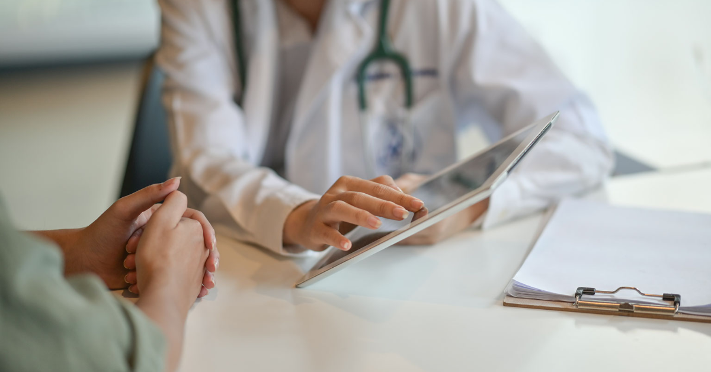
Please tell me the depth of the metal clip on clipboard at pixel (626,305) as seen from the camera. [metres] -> 0.654 m
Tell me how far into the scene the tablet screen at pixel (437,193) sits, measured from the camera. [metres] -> 0.739 m
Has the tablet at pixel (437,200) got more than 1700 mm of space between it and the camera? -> No
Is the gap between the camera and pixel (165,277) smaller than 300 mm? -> No
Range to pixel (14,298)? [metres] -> 0.465 m
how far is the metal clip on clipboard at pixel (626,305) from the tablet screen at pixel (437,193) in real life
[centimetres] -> 20.2 cm
